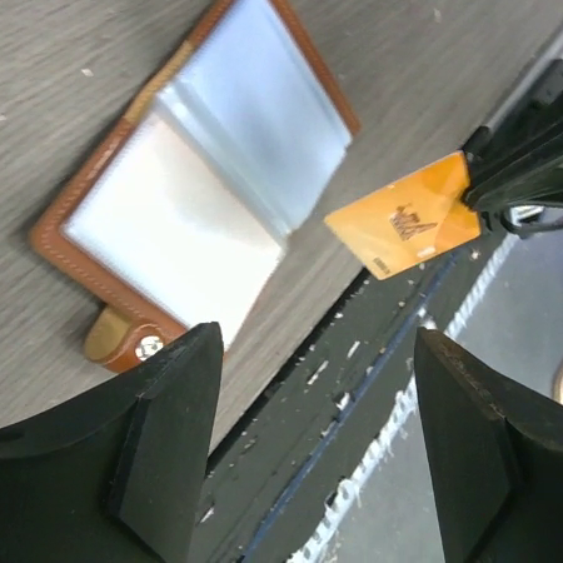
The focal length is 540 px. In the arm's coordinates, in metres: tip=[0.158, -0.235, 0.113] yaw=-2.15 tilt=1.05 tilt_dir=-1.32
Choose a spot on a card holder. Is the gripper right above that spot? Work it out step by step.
Card holder: pixel (172, 218)
Spot straight below the gripper: (136, 286)
Gap right in the picture ≈ 0.017 m
Gap up in the picture ≈ 0.025 m
Picture right, in the arm's axes = (cos(yaw), sin(yaw)) = (cos(-2.15), sin(-2.15)) = (-0.547, -0.837)
Picture up, in the arm's axes = (-sin(yaw), cos(yaw)) = (0.837, -0.547)
Move = gap right × picture right + gap up × picture up = 0.017 × (-0.547, -0.837) + 0.025 × (0.837, -0.547) = (0.012, -0.028) m
Goal = tip + move = (0.158, -0.235) + (0.012, -0.028) = (0.170, -0.263) m
Length of the move = √(0.012² + (-0.028)²) = 0.030 m
Lined up (within 0.02 m)? 0.030 ≥ 0.02, so no
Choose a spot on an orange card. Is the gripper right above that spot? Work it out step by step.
Orange card: pixel (400, 225)
Spot straight below the gripper: (136, 286)
Gap right in the picture ≈ 0.076 m
Gap up in the picture ≈ 0.022 m
Picture right, in the arm's axes = (cos(yaw), sin(yaw)) = (cos(-2.15), sin(-2.15)) = (-0.547, -0.837)
Picture up, in the arm's axes = (-sin(yaw), cos(yaw)) = (0.837, -0.547)
Move = gap right × picture right + gap up × picture up = 0.076 × (-0.547, -0.837) + 0.022 × (0.837, -0.547) = (-0.023, -0.076) m
Goal = tip + move = (0.158, -0.235) + (-0.023, -0.076) = (0.135, -0.311) m
Length of the move = √((-0.023)² + (-0.076)²) = 0.079 m
Lined up (within 0.02 m)? 0.079 ≥ 0.02, so no
